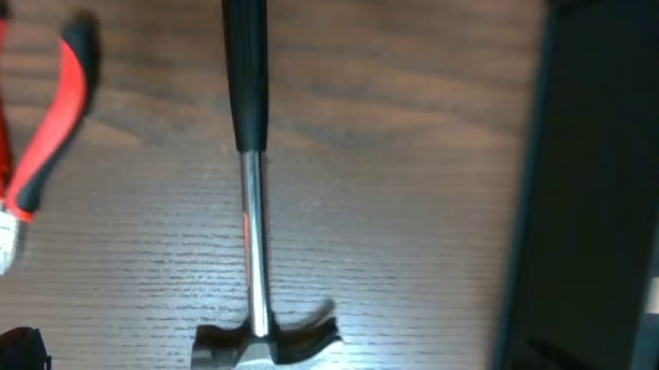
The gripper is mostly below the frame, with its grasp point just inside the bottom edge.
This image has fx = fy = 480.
Q: Quick check: fingertips to the hammer at pixel (259, 351), along the approach axis, how far?
(1) 0.163 m
(2) 0.324 m
(3) 0.082 m
(4) 0.642 m
A: (3)
Q: For the hammer at pixel (259, 351), what's the left/right correction for the gripper?
A: 0.009 m left
